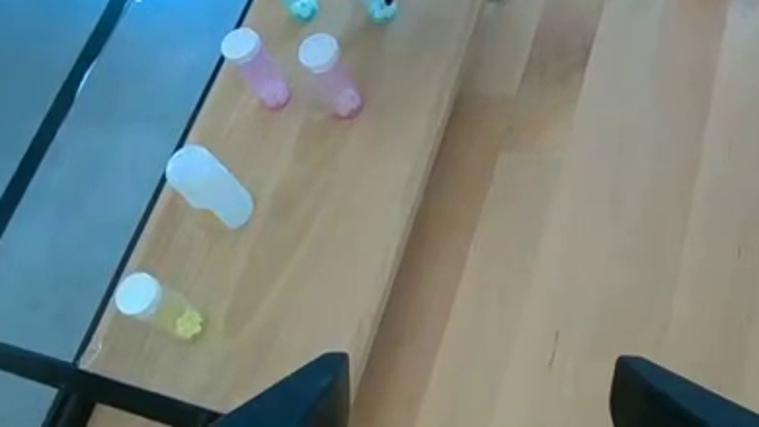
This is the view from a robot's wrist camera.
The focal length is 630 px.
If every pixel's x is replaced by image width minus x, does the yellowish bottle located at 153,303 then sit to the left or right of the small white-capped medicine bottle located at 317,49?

right

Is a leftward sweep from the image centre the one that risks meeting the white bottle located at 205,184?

yes

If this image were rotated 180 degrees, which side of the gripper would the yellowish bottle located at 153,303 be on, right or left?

right

